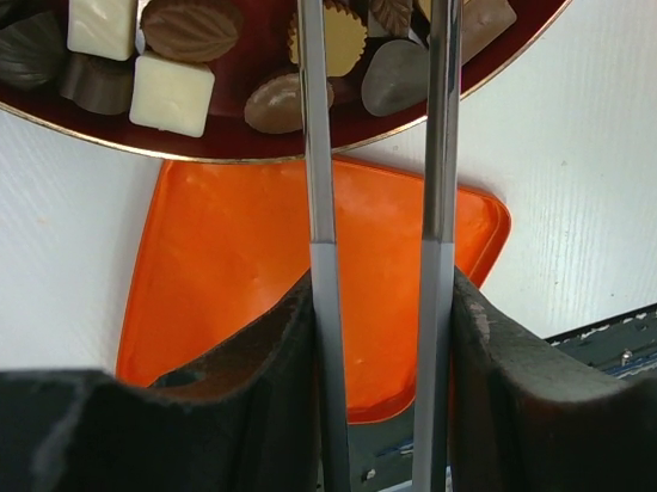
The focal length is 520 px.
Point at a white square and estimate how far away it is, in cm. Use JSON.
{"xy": [173, 85], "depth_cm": 19.2}
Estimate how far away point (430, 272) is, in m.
0.107
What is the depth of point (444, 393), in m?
0.108
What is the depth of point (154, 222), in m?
0.238
